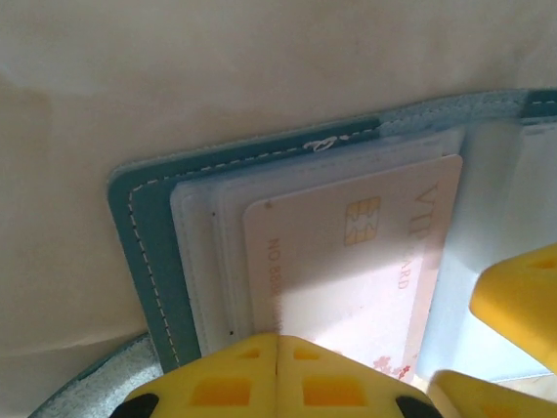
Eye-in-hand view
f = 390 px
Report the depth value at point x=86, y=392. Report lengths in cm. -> 8.4 cm
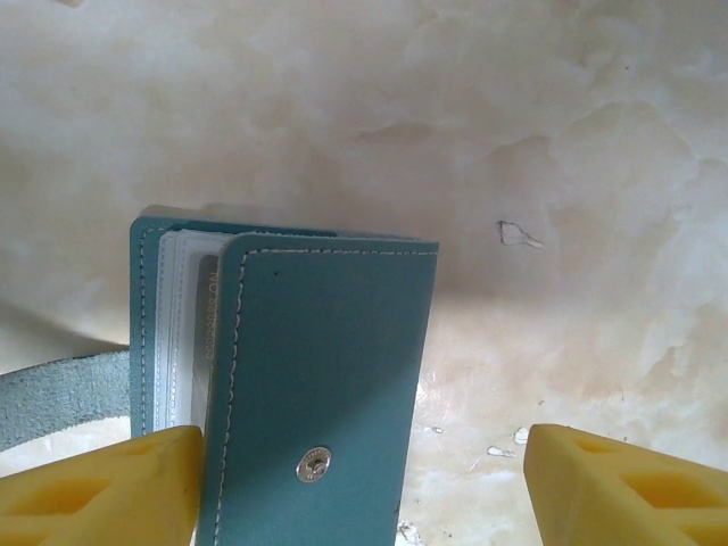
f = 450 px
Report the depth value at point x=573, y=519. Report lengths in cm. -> 7.4 cm
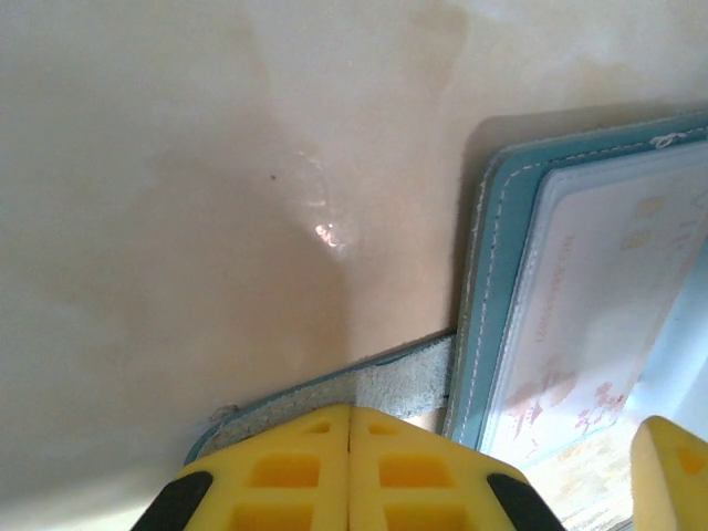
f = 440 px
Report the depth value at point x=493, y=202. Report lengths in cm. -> 7.5 cm
